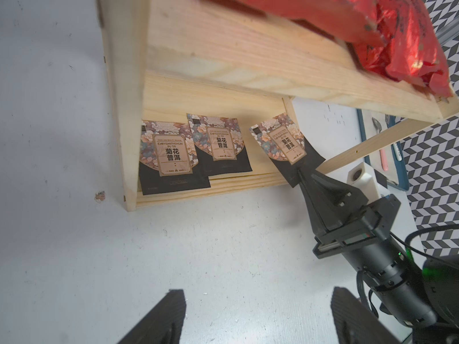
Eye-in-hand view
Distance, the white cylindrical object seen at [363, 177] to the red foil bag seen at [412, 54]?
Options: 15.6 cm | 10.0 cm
15.6 cm
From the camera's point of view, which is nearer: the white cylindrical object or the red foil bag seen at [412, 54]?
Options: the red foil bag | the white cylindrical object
the red foil bag
